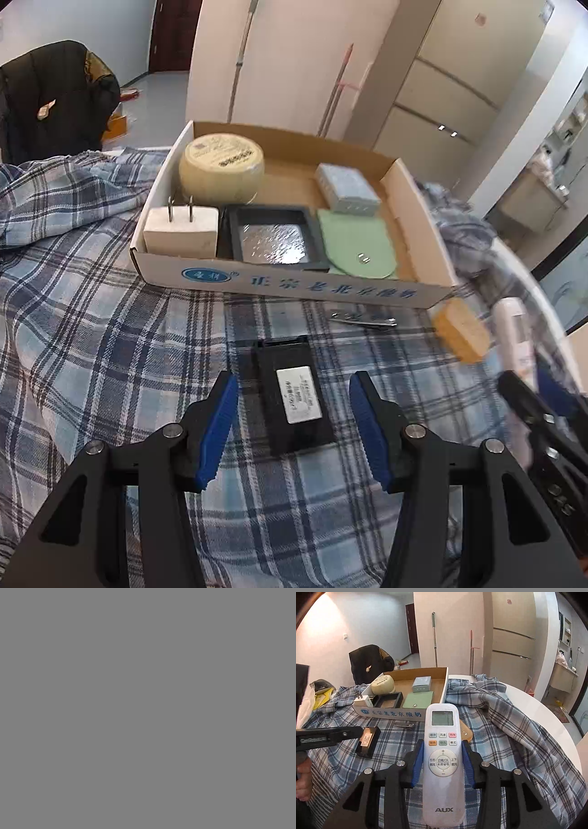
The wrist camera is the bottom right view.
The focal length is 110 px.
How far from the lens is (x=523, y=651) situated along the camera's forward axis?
82.0cm

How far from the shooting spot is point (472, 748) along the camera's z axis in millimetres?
179

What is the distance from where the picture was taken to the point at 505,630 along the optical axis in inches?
29.27

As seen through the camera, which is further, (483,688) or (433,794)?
(483,688)

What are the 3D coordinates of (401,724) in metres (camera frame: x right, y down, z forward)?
(-0.087, 0.023, 0.229)

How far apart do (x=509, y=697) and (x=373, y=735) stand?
0.362m

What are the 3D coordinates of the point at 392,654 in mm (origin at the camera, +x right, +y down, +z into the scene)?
(-1419, -1729, 2732)

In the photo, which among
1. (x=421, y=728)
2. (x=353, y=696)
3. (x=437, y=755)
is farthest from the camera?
(x=353, y=696)

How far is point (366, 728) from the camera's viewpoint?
0.655ft

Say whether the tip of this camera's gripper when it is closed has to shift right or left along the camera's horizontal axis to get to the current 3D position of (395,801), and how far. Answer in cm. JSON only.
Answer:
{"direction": "left", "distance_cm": 2.5}

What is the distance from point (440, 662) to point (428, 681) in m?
1.435

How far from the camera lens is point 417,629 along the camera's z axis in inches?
48.98

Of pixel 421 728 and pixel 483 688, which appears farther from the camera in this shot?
pixel 483 688

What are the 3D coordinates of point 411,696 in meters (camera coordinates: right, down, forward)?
(-0.078, -0.045, 0.282)

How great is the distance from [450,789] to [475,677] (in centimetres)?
34.8

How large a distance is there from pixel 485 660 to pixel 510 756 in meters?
1.399

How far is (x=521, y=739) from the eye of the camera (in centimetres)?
14.4

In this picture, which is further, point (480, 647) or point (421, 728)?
point (480, 647)

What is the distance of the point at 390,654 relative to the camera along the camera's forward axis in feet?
8.693

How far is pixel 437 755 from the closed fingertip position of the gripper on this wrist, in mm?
24

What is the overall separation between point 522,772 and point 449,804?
0.222ft

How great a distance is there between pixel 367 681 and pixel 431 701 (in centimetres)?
146.3

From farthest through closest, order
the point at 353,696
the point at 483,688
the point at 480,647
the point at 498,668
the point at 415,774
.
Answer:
the point at 480,647 > the point at 498,668 > the point at 353,696 > the point at 483,688 > the point at 415,774

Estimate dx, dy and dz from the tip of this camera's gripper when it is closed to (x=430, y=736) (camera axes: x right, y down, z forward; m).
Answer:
(-0.013, -0.012, -0.011)

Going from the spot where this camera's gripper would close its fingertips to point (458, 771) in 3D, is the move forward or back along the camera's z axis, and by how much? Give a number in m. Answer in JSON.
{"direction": "back", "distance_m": 0.033}

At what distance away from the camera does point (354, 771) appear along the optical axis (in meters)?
0.141

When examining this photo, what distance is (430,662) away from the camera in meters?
1.576
